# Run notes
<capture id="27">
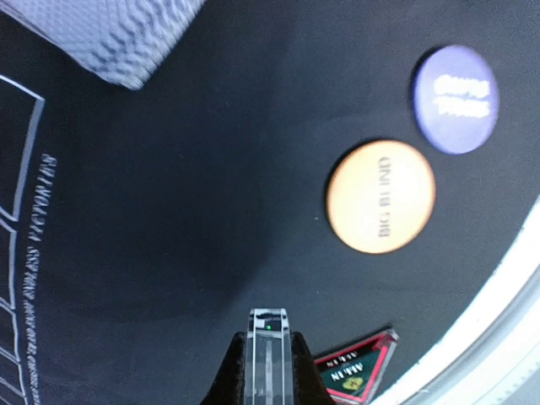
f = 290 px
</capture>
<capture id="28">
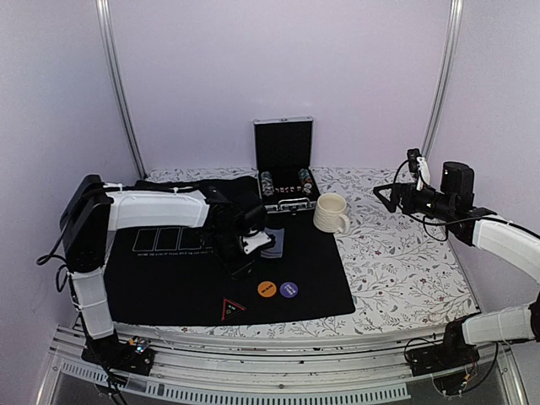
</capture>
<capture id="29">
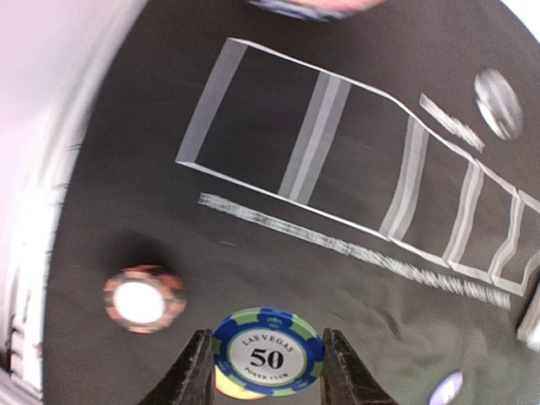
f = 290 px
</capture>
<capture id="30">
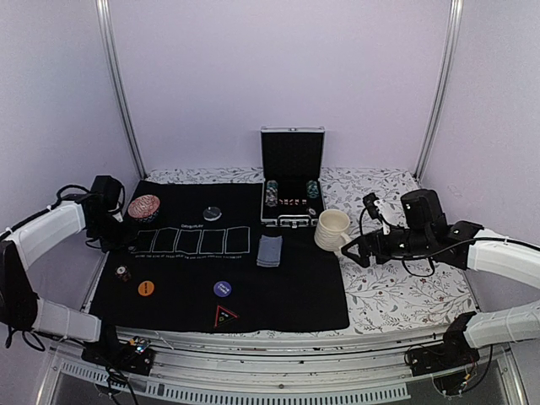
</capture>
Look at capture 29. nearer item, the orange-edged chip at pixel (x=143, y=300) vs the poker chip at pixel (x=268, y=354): poker chip
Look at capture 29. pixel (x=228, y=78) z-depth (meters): 0.178
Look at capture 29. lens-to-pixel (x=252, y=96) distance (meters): 0.181
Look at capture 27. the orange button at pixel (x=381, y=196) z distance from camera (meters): 0.112
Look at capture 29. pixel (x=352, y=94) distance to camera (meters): 0.189
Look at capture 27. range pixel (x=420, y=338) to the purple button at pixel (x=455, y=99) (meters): 0.135
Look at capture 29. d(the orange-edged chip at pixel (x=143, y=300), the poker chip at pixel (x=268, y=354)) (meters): 0.102
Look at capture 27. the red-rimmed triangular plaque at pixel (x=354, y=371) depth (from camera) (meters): 0.143
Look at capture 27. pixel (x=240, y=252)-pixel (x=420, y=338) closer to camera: pixel (x=240, y=252)
